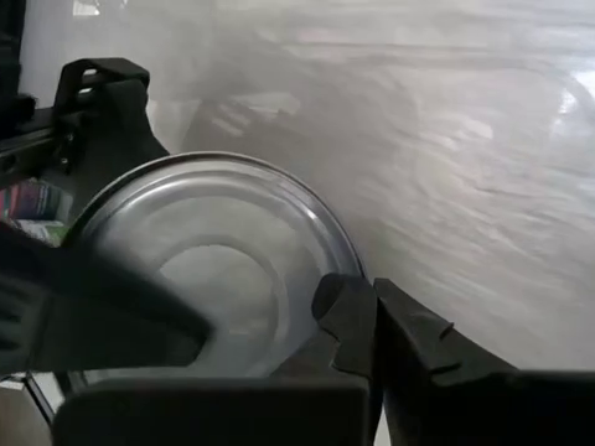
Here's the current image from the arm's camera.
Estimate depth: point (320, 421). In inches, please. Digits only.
1.4
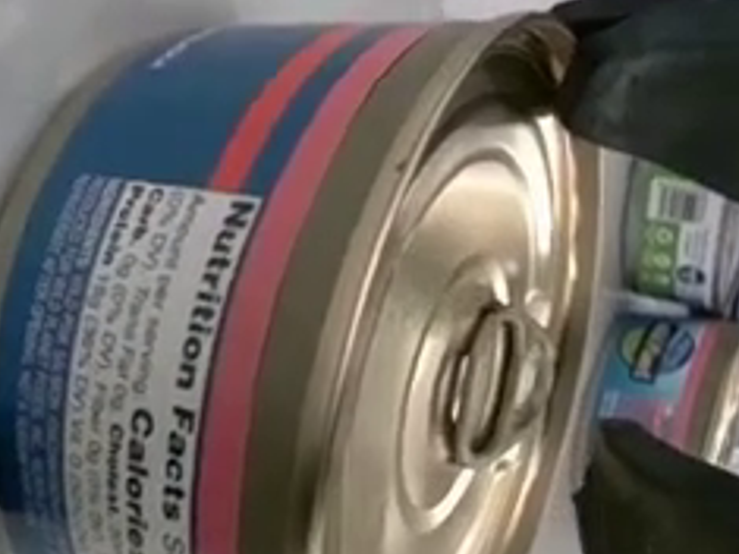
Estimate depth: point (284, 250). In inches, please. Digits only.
3.8
